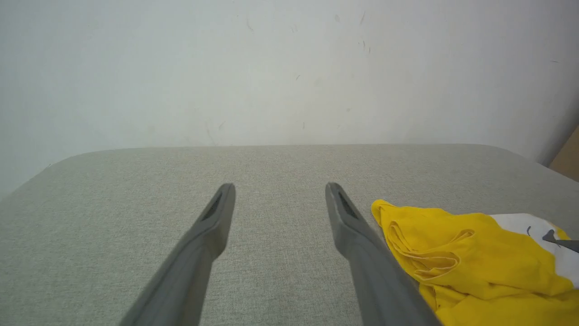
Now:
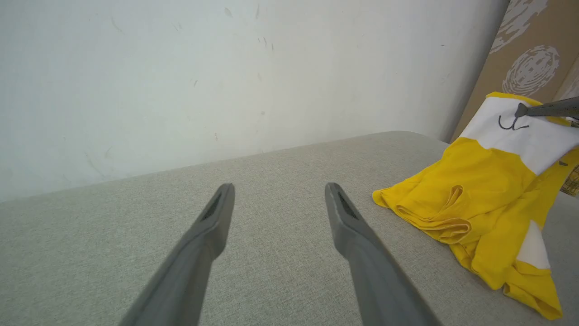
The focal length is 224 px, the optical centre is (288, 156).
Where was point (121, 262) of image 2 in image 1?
[249, 195]
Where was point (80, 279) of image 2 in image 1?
hidden
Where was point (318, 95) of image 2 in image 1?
[404, 98]
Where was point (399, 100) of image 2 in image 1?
[492, 114]
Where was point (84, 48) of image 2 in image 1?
[223, 41]
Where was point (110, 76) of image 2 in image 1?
[236, 64]
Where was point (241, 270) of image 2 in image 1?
hidden
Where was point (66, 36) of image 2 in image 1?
[212, 31]
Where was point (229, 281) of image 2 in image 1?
[329, 223]
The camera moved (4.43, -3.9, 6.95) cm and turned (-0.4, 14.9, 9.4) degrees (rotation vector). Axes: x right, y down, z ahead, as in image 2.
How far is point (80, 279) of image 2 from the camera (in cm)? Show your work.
Same point in image 1: hidden, so can't triangulate
Depth by eye ≈ 19.7 cm
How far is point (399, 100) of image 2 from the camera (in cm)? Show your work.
Same point in image 1: (492, 114)
Lens distortion: too large to triangulate
Depth by eye ≈ 79.0 cm
